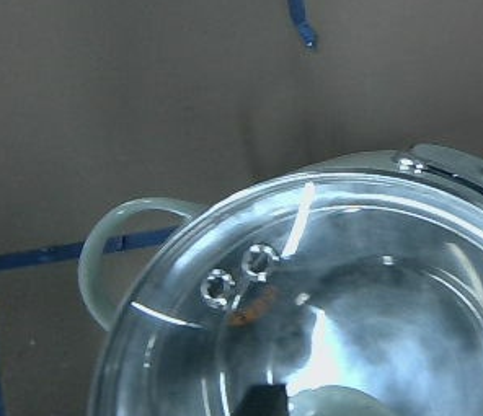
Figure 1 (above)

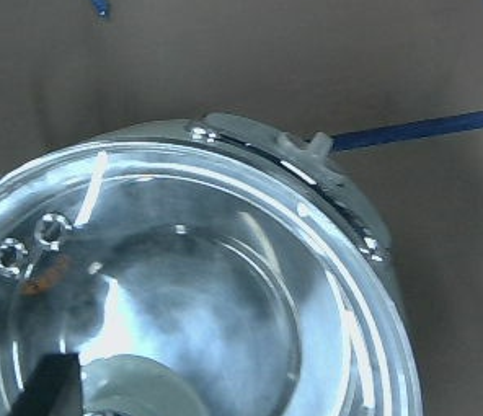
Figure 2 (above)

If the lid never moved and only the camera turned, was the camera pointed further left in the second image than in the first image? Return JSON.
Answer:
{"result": "no"}
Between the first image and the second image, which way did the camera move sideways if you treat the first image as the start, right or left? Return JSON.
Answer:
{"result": "right"}
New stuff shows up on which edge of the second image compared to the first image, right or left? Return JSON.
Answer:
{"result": "right"}
